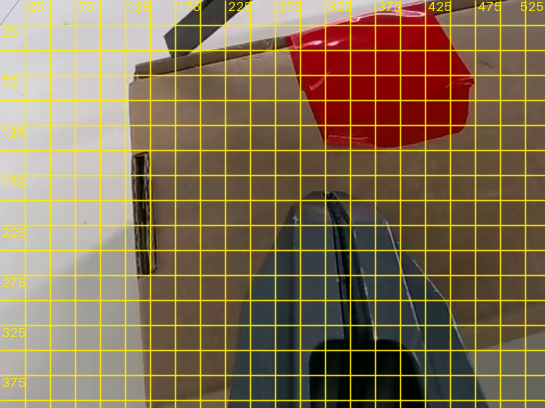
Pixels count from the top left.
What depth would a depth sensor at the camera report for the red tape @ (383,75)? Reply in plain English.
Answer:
Roughly 11.7 centimeters.
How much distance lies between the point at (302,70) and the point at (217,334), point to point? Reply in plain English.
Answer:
It comes to 7.7 centimeters.
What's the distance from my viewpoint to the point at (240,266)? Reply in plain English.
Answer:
Its depth is about 10.1 centimeters.
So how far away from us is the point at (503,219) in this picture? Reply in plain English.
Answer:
Maybe 9.7 centimeters.
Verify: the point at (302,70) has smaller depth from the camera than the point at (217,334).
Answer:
nope
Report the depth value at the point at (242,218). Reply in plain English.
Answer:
10.9 centimeters.
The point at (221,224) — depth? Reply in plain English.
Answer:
Depth: 10.8 centimeters.
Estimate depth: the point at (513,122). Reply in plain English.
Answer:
Maybe 11.1 centimeters.
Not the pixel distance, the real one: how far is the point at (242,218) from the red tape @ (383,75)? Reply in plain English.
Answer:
That's roughly 5.4 centimeters.
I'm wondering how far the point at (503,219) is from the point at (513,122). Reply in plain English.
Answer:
Roughly 3.0 centimeters in a straight line.
